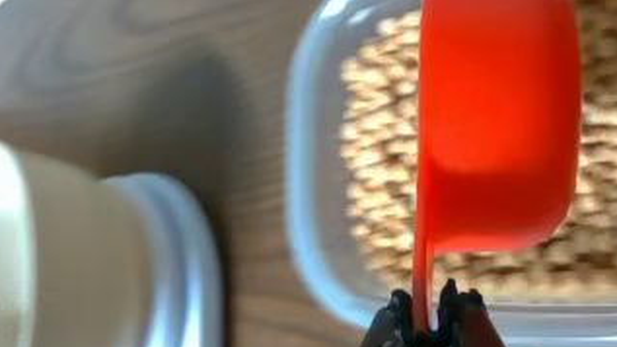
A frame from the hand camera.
- Depth of pixel column 69, row 59 minus depth of pixel column 292, row 12?
- 21.8 centimetres
- which is nearer, pixel column 339, row 346 or pixel column 213, row 176
- pixel column 339, row 346
- distance from camera to pixel column 427, row 158?
- 9.3 centimetres
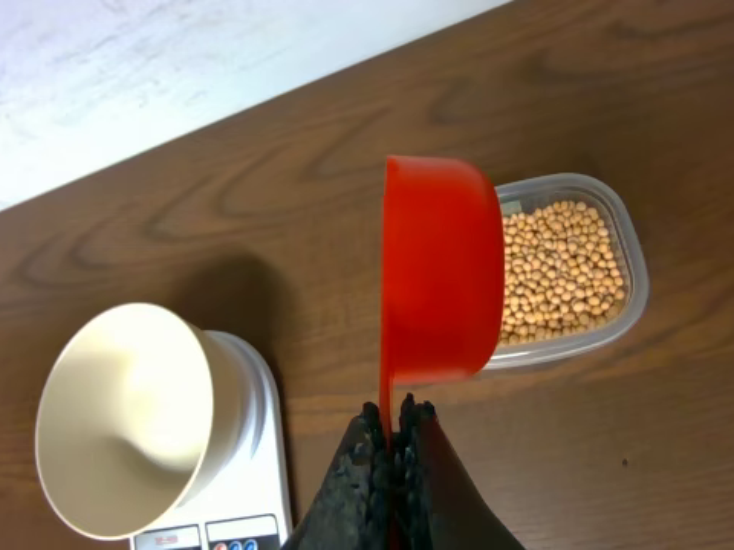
- which is nearer, pixel column 253, row 57 or pixel column 638, row 507
- pixel column 638, row 507
- distance from camera to pixel column 447, row 405?
- 38.7 centimetres
